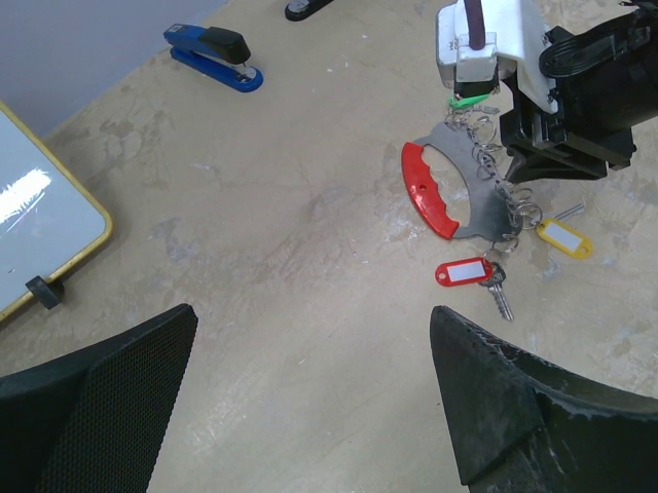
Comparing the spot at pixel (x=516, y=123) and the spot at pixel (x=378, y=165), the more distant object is the spot at pixel (x=378, y=165).
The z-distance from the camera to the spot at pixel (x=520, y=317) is 328 mm.
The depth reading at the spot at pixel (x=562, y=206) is 368 mm.
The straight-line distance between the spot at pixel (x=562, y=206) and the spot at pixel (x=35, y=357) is 510 mm.
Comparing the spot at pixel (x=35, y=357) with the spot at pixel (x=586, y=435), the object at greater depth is the spot at pixel (x=35, y=357).
